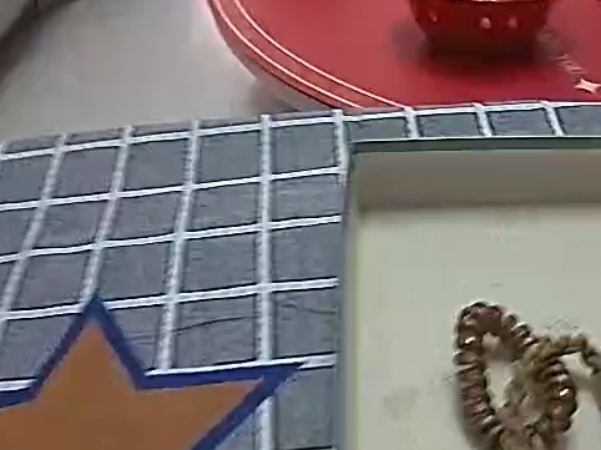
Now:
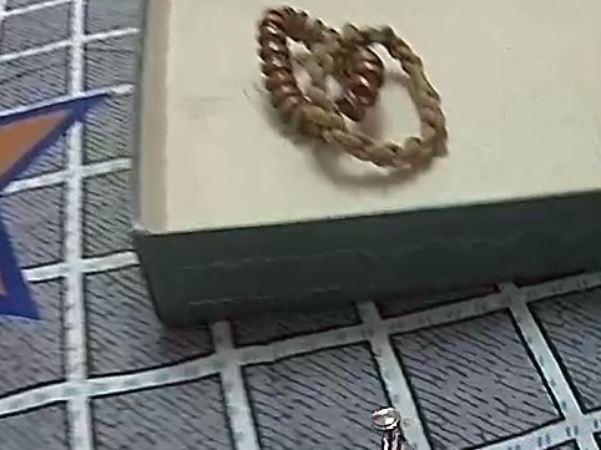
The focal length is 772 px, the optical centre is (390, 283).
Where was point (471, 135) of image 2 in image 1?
out of view
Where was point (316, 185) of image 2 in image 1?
out of view
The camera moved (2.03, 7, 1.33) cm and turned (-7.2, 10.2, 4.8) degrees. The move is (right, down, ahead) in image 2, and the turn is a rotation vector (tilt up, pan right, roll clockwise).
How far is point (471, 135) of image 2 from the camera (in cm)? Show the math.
In image 1: out of view, so can't triangulate
Estimated depth ≈ 25.1 cm
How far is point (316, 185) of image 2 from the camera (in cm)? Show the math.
In image 1: out of view, so can't triangulate
Estimated depth ≈ 23.3 cm
